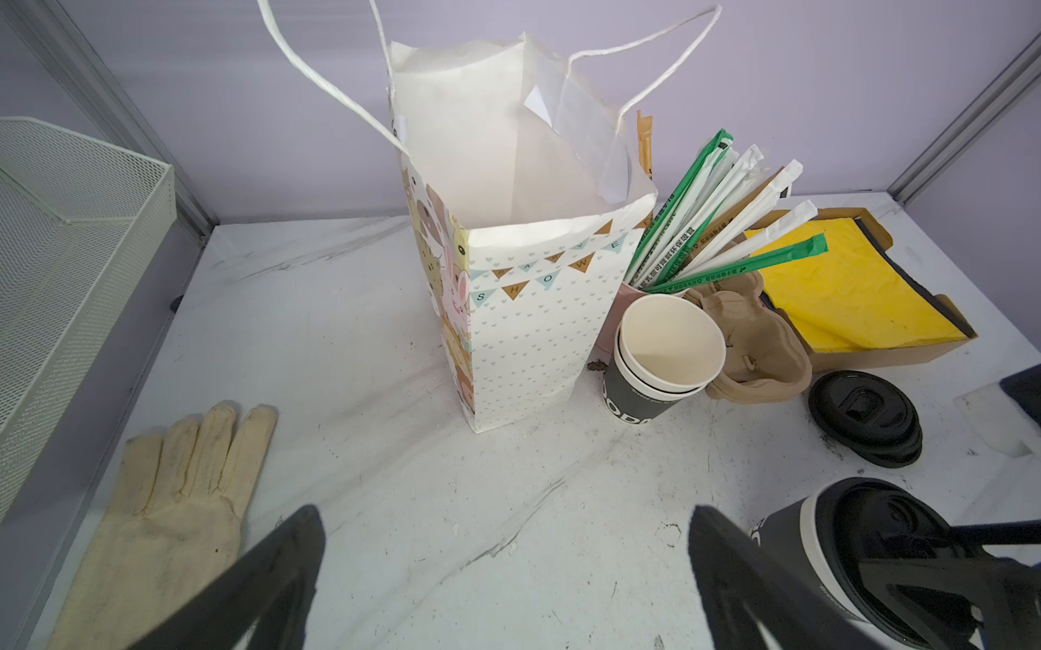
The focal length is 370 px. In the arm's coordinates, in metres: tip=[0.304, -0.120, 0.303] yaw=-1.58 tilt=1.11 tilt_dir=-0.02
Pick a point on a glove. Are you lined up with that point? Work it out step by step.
Glove: at (164, 545)
Spot straight below the gripper: (499, 591)
Offset right in the picture ≈ -0.298 m
Offset up in the picture ≈ 0.033 m
Picture right, in the arm's axes = (cos(yaw), sin(yaw)) = (cos(-1.58), sin(-1.58)) = (-0.009, -1.000)
Picture up, in the arm's axes = (-sin(yaw), cos(yaw)) = (1.000, -0.009)
Move = offset right × picture right + offset up × picture up = -0.298 × (-0.009, -1.000) + 0.033 × (1.000, -0.009) = (0.036, 0.298) m
New position = tip + move = (0.304, -0.120) + (0.036, 0.298) = (0.340, 0.178) m
Length of the move = √(0.036² + 0.298²) = 0.300 m
Lined up (within 0.02 m)? 0.300 ≥ 0.02, so no
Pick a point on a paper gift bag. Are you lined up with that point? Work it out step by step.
Paper gift bag: at (529, 190)
Spot straight below the gripper: (499, 591)
Offset right in the picture ≈ 0.028 m
Offset up in the picture ≈ 0.325 m
Picture right, in the arm's axes = (cos(yaw), sin(yaw)) = (cos(-1.58), sin(-1.58)) = (-0.009, -1.000)
Picture up, in the arm's axes = (-sin(yaw), cos(yaw)) = (1.000, -0.009)
Move = offset right × picture right + offset up × picture up = 0.028 × (-0.009, -1.000) + 0.325 × (1.000, -0.009) = (0.325, -0.031) m
New position = tip + move = (0.304, -0.120) + (0.325, -0.031) = (0.629, -0.151) m
Length of the move = √(0.325² + (-0.031)²) = 0.326 m
Lined up (within 0.02 m)? 0.326 ≥ 0.02, so no
